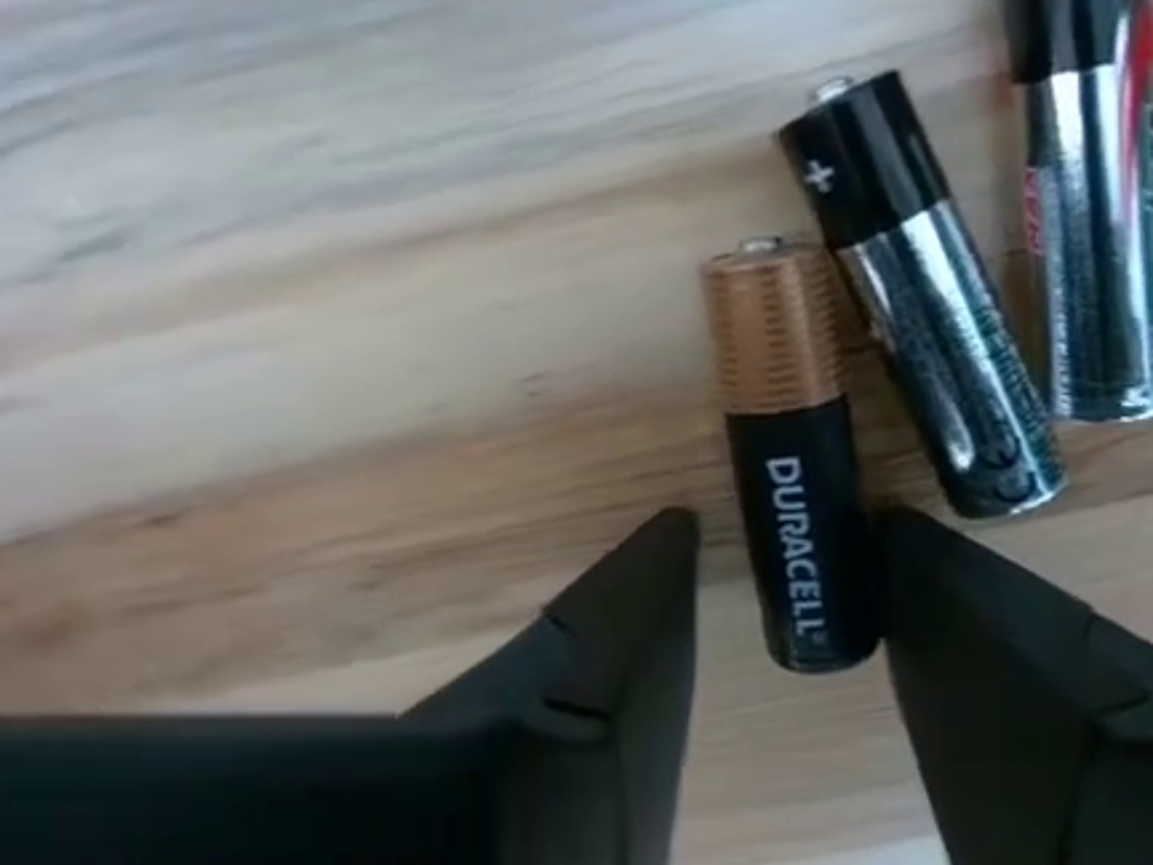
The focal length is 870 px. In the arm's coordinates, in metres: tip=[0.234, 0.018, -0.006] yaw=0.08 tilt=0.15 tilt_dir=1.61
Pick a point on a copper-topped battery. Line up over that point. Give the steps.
Copper-topped battery: at (780, 455)
Where the gripper would land: (782, 550)
Offset right in the image ≈ -0.002 m
Offset up in the image ≈ 0.015 m
Image right, in the arm's axes = (cos(yaw), sin(yaw)) = (cos(0.08), sin(0.08)) = (0.997, 0.080)
Image up, in the arm's axes = (-sin(yaw), cos(yaw)) = (-0.080, 0.997)
Move = offset right * image right + offset up * image up = -0.002 * (0.997, 0.080) + 0.015 * (-0.080, 0.997) = (-0.003, 0.015) m
New position = tip + move = (0.234, 0.018) + (-0.003, 0.015) = (0.231, 0.033) m
Length of the move = sqrt((-0.003)^2 + 0.015^2) = 0.015 m
Lined up to begin with (within 0.02 m)? 0.015 < 0.02, so yes
